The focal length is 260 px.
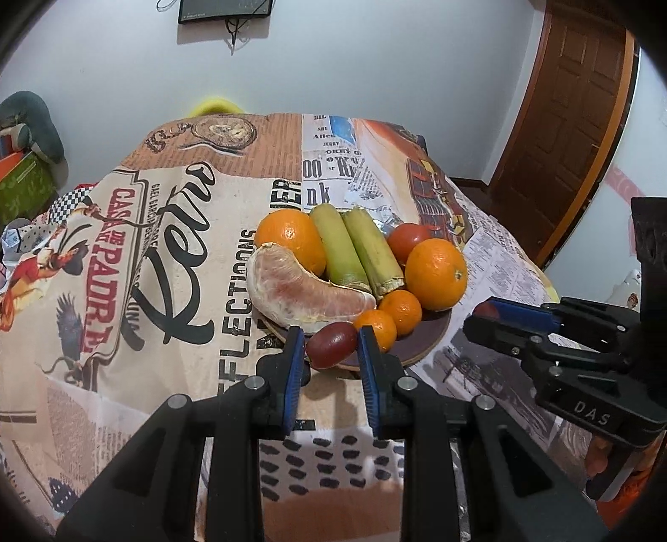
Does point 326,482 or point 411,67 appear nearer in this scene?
point 326,482

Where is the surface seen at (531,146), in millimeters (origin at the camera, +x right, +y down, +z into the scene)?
(1513, -941, 1368)

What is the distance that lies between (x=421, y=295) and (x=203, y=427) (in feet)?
0.609

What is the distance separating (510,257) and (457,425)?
0.361m

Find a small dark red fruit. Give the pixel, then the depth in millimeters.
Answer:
[332,344], 118 millimeters

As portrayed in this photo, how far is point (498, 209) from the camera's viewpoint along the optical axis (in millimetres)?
1806

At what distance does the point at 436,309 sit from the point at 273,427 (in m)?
0.181

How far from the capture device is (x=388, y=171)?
404 millimetres

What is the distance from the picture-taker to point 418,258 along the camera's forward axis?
0.679 feet

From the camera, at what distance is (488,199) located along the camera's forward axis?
1.863 meters

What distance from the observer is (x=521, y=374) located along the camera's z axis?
0.200 meters

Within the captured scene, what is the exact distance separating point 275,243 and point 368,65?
1.332 m

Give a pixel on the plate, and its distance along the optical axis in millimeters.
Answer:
(432, 340), 198 millimeters

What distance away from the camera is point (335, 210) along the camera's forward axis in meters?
0.270

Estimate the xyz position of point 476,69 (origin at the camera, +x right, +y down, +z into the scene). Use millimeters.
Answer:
(943, -1321, 1116)

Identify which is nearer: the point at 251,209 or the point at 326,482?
the point at 326,482

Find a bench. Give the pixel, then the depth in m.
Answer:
(171, 232), 0.233 m

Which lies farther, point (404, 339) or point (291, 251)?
point (404, 339)

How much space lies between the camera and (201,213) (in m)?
0.278

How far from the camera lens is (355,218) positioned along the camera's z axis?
26.8 centimetres

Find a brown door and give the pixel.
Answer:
(571, 122)

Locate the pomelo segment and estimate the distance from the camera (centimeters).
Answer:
(302, 293), 18.3 centimeters
